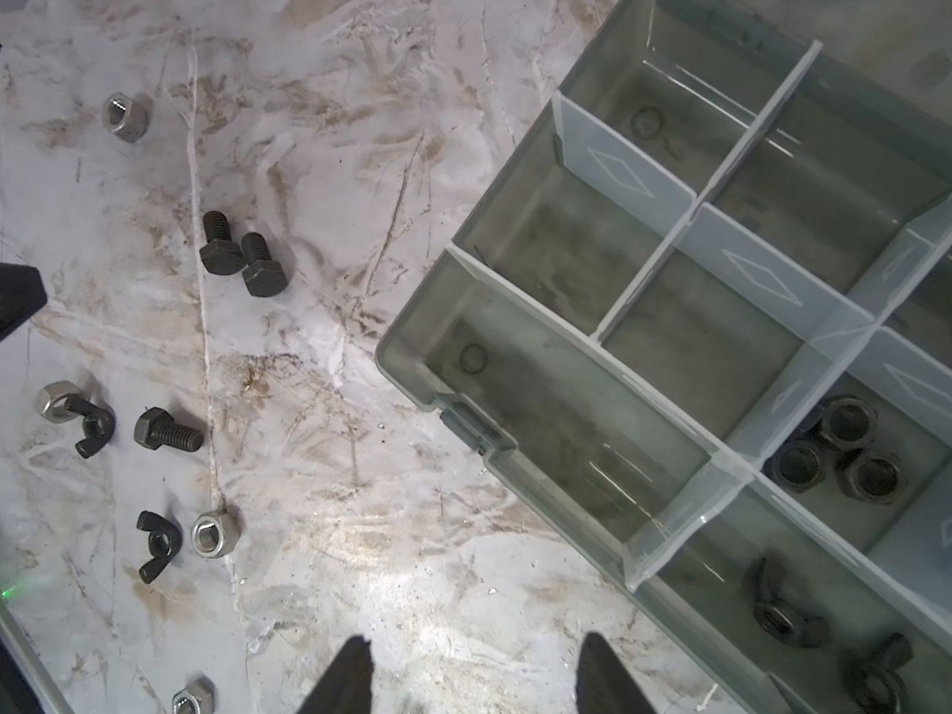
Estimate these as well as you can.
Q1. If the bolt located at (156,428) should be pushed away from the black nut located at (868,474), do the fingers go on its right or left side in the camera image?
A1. Right

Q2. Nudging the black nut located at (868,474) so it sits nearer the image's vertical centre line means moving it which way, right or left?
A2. Left

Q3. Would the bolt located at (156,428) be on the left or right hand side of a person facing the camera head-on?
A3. Right

